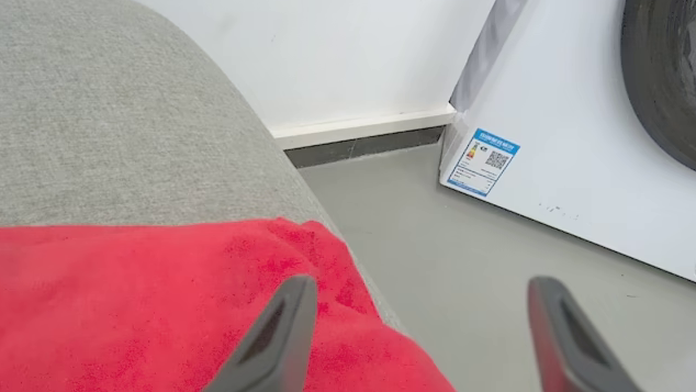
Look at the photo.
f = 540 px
the depth at the spot at x=330, y=77, in meters? About 0.681 metres.
Estimate the real-world distance between the spot at x=330, y=77 and the spot at x=19, y=7. Give it in meters. About 0.395 metres.
Does the spot at x=96, y=8 lie farther from the camera than the spot at x=251, y=160? Return a boolean. True
Would you say the spot at x=76, y=169 sits under 0.11 metres away from the camera? Return a boolean. False
Is the spot at x=65, y=18 less than 0.1 metres out from the lens? Return a boolean. False
How far is the spot at x=96, y=8 to the spot at x=251, y=160, in meters? About 0.149 metres.
